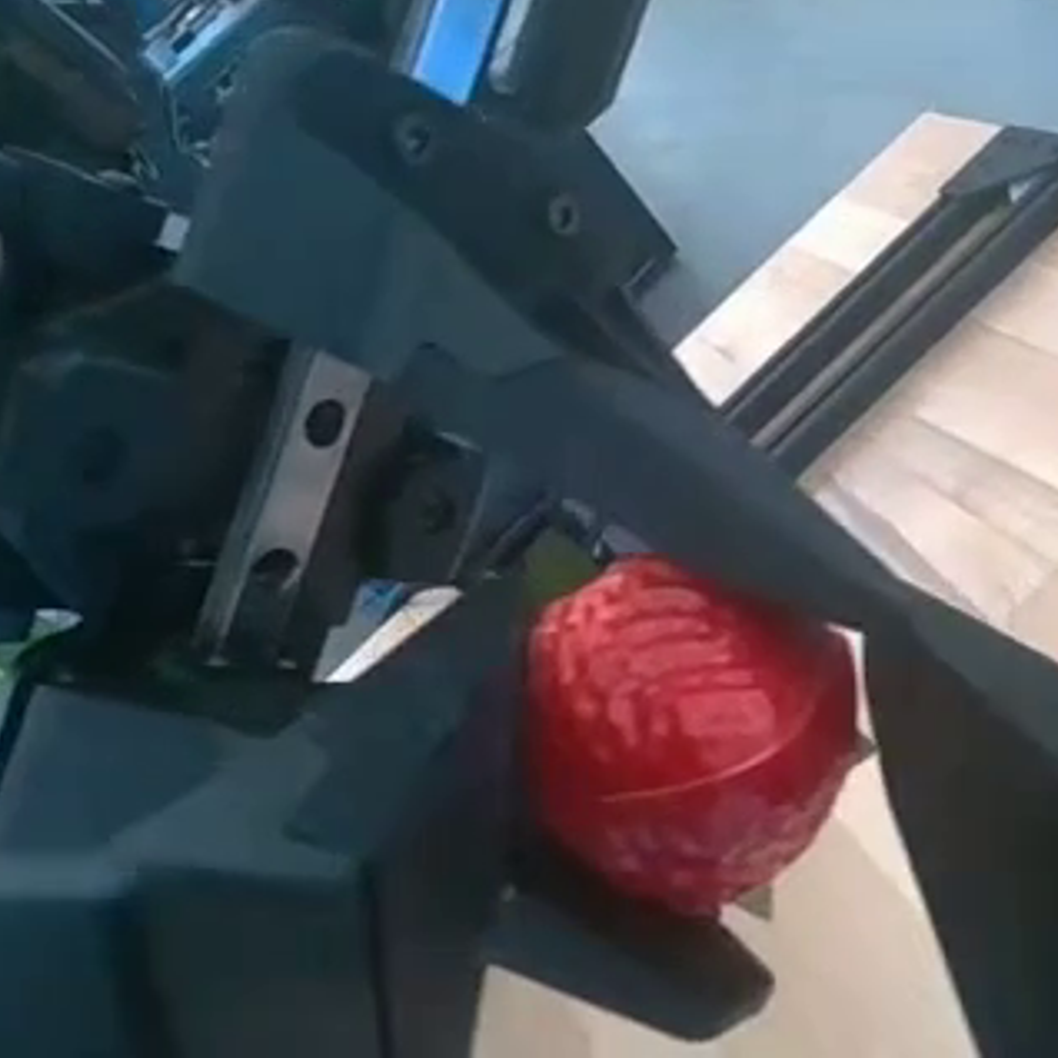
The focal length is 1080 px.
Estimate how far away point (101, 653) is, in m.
0.134
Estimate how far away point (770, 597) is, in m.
0.095
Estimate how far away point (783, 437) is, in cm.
62.7
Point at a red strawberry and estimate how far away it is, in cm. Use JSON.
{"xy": [693, 706], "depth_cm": 8.8}
